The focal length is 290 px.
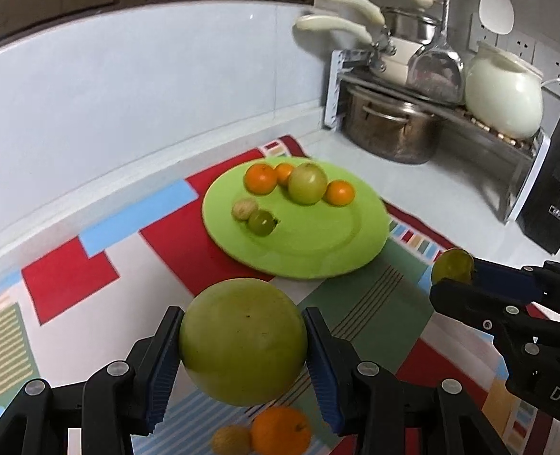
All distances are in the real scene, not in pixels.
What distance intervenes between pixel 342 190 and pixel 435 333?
0.20 m

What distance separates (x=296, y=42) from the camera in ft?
1.38

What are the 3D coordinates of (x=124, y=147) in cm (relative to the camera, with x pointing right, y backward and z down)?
(-18.2, -30.4, -9.8)

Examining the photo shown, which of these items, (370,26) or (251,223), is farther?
(370,26)

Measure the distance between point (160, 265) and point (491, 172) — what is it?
0.68 meters

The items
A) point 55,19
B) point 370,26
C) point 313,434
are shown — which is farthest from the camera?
point 370,26

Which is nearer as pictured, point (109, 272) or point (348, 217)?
point (109, 272)

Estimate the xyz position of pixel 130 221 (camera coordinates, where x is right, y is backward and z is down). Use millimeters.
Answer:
(-176, -317, -8)

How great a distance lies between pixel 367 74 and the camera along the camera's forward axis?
469 mm

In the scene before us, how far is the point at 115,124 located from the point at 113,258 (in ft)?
0.50

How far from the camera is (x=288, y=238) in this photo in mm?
322

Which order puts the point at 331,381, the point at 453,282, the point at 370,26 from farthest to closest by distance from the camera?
1. the point at 370,26
2. the point at 453,282
3. the point at 331,381

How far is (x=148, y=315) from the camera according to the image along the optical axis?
0.780 ft

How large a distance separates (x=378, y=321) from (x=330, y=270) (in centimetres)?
6.7

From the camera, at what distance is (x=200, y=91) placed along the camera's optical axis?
34.6cm

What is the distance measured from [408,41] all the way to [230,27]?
0.29 metres

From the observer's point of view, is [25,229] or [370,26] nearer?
[25,229]

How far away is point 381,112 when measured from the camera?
17.53 inches

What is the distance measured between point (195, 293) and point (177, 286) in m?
0.02

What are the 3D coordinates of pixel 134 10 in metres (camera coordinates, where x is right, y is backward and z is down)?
(-0.144, -0.221, -0.236)

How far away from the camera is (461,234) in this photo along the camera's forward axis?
362mm

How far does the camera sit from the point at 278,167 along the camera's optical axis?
382 millimetres

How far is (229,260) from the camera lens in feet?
0.97
